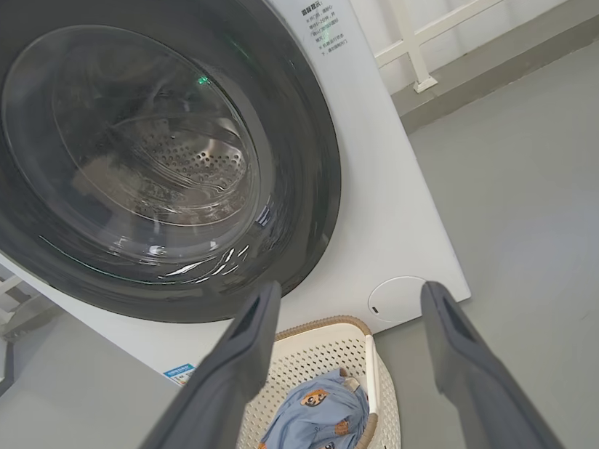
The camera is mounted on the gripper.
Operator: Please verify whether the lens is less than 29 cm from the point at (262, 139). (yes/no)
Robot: No
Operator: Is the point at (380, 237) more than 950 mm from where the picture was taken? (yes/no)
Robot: No
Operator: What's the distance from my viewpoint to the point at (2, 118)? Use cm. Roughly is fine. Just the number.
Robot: 42
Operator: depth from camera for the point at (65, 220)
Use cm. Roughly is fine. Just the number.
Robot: 50
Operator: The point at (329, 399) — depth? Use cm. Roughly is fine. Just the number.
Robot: 48
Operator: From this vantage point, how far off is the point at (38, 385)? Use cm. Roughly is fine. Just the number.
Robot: 123
